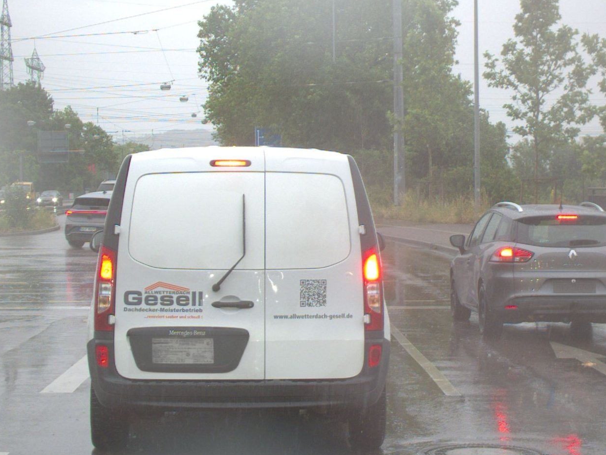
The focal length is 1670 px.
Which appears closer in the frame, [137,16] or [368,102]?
[137,16]

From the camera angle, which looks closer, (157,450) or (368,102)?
(157,450)

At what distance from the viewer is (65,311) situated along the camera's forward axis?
937cm

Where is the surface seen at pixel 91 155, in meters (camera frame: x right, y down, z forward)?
(-1.19, -0.40, 9.42)

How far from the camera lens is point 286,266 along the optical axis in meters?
9.38

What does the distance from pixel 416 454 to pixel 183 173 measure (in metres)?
2.08

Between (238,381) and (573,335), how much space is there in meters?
8.79

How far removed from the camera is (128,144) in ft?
30.9

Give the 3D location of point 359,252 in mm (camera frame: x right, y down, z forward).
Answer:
(318, 139, 9444)

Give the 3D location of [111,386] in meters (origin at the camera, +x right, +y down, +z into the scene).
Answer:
(-1.07, 0.88, 9.36)

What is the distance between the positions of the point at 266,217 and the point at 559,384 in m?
8.66

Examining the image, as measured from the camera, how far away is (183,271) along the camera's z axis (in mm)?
9404

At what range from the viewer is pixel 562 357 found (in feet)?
57.3

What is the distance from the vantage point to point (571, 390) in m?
17.4

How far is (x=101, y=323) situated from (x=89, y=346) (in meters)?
0.17

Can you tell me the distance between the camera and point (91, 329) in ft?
30.5

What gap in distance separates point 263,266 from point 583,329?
8.65m

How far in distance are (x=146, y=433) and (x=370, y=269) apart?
1.55 m

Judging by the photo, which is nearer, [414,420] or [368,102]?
[414,420]

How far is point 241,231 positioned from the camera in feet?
30.8

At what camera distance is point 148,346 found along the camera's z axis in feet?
30.8
